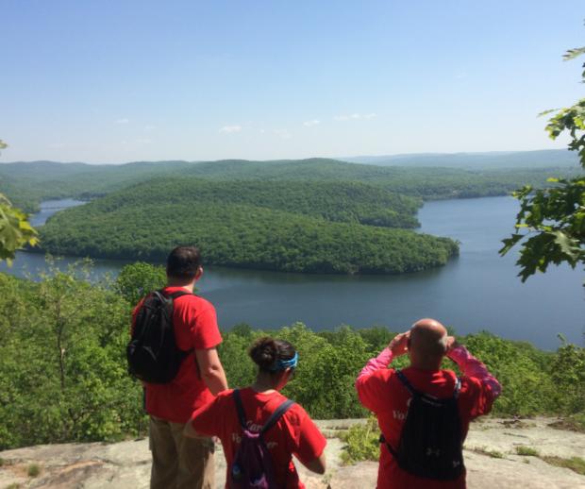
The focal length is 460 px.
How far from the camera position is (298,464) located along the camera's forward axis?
3666 millimetres

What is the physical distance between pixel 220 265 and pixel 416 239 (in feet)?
96.1

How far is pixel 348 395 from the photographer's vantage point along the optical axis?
50.5 ft

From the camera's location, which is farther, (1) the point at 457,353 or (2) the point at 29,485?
(2) the point at 29,485

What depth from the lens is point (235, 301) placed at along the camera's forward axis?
48500 millimetres

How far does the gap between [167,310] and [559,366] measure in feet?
48.5

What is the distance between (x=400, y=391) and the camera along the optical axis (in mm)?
2068

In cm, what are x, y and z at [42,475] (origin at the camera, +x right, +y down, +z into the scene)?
(-209, 193, 387)

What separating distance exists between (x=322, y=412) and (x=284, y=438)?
12.5 meters

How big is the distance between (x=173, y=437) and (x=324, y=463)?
3.34 ft

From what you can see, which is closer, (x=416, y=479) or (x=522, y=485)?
(x=416, y=479)

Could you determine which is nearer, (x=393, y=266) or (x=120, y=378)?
(x=120, y=378)

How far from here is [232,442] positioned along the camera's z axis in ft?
6.86

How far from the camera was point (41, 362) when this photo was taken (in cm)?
1029

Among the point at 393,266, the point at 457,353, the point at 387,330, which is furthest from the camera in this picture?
the point at 393,266

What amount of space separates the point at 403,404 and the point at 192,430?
3.29ft

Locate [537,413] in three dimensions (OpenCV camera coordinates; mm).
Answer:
(4442, 3072, 8398)

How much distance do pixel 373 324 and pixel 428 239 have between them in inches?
1214

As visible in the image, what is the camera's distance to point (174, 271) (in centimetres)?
262

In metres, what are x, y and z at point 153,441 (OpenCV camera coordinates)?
(-0.82, 1.16, 2.74)

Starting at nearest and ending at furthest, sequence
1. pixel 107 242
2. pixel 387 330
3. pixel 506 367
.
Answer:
pixel 506 367 → pixel 387 330 → pixel 107 242

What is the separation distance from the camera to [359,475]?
3535 mm

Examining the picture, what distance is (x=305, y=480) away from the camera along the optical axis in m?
3.33
